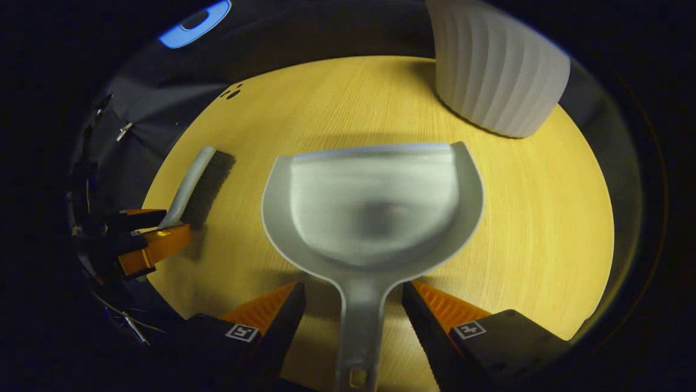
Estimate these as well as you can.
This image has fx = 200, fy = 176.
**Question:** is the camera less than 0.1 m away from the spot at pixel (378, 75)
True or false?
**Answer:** False.

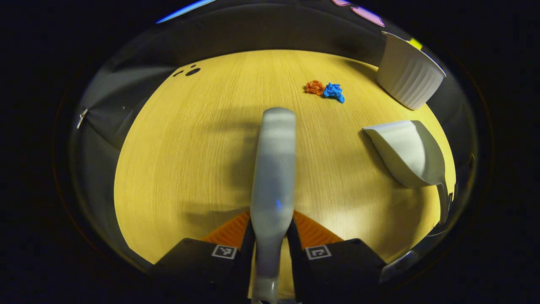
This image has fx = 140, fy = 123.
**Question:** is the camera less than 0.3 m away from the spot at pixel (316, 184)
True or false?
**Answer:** True.

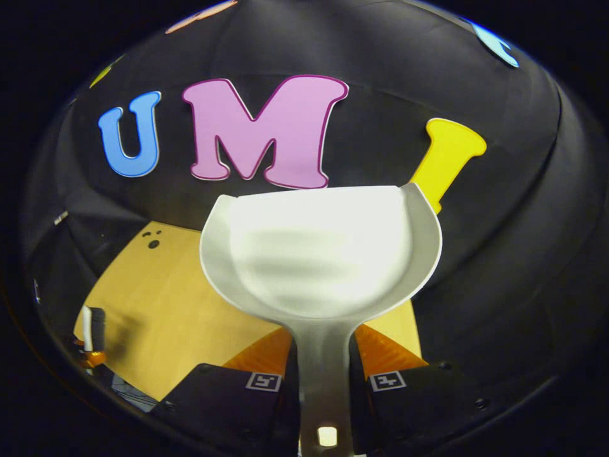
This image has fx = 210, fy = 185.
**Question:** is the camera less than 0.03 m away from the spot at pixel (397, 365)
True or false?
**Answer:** False.

